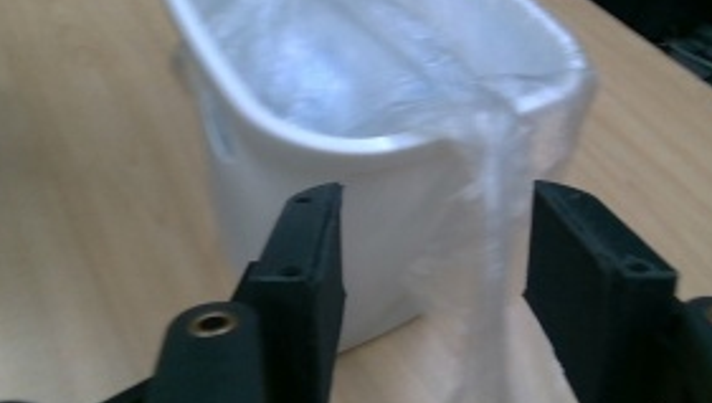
Okay, the point at column 639, row 117 versus the point at column 203, row 206: which one's closer to the camera?
A: the point at column 639, row 117
B: the point at column 203, row 206
Answer: B
Along the viewing direction, how far away is the point at column 538, row 262?
A: 94 millimetres
B: 205 millimetres
Answer: A
What's the range from the camera to the point at column 130, row 138?
A: 348 millimetres
B: 502 millimetres
Answer: A
Quick one: the point at column 399, row 209 nearer the lens than the point at column 257, row 19?
A: No
B: Yes
Answer: B
